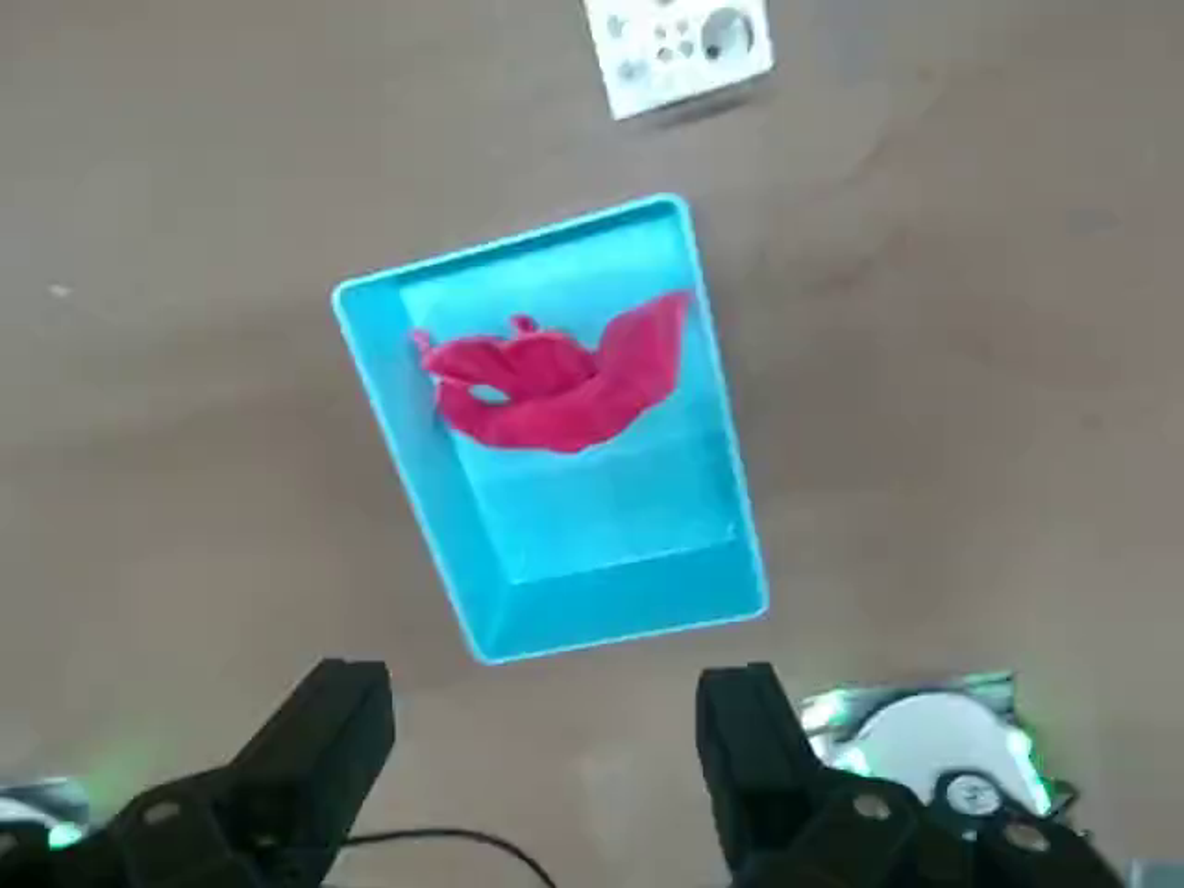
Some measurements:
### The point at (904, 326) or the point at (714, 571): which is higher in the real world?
The point at (714, 571) is higher.

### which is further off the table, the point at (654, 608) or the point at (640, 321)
The point at (654, 608) is higher.

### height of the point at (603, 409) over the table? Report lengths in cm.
It's 4.7 centimeters up.

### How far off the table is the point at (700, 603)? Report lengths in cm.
Its height is 7.8 centimeters.

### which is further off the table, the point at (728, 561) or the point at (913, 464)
The point at (728, 561) is higher.

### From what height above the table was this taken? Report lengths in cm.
The camera is at 56.8 centimeters.

